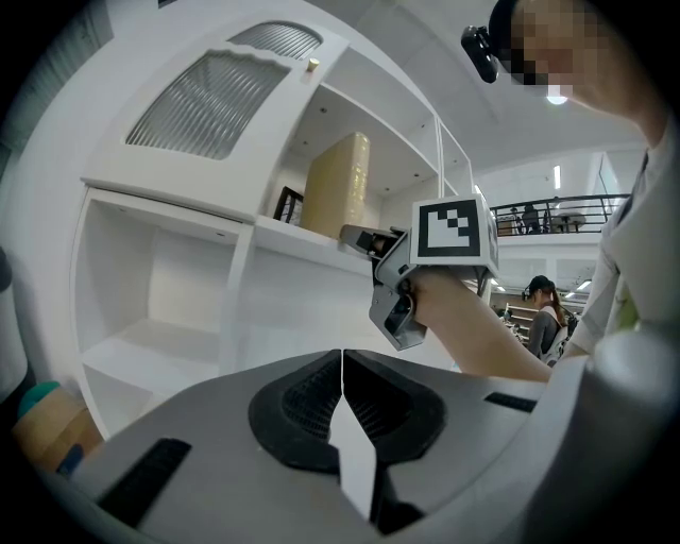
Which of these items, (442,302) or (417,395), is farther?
(442,302)

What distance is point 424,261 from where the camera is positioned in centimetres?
12.6

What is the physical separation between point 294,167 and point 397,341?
516 millimetres

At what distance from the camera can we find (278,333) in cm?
42.2

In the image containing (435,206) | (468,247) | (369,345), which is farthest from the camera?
(369,345)

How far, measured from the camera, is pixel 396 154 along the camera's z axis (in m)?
0.367

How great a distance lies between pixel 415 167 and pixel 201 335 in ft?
2.421

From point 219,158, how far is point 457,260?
276 millimetres

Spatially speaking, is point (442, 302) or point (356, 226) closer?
point (442, 302)

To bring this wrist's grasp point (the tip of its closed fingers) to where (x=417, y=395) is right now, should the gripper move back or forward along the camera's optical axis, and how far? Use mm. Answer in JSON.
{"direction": "back", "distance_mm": 57}

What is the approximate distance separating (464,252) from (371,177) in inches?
19.43

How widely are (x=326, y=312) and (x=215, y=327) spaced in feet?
1.039

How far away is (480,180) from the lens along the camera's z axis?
3.446 m

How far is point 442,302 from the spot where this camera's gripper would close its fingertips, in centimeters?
9.2

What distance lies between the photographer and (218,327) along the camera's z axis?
33.4 cm

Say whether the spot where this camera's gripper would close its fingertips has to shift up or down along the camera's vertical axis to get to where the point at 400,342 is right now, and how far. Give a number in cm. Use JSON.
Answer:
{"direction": "down", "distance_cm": 2.2}

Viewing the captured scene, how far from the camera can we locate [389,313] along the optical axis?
0.168m

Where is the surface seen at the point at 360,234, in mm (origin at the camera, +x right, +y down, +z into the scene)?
(25, -46, 197)

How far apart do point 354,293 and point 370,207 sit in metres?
0.322

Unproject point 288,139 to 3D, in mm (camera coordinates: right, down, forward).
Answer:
(-83, -207, 205)

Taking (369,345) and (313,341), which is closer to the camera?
(313,341)

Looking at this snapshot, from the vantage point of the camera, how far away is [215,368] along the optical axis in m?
0.324

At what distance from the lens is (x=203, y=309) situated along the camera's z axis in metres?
0.318

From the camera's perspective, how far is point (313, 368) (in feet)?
0.261

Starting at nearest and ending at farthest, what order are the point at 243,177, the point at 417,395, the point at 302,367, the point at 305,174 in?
the point at 417,395
the point at 302,367
the point at 243,177
the point at 305,174

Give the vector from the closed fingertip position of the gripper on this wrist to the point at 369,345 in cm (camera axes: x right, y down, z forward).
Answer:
(10.1, 23.8, 47.5)

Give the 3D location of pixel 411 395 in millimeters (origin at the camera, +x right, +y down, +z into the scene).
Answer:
(29, 51, 53)
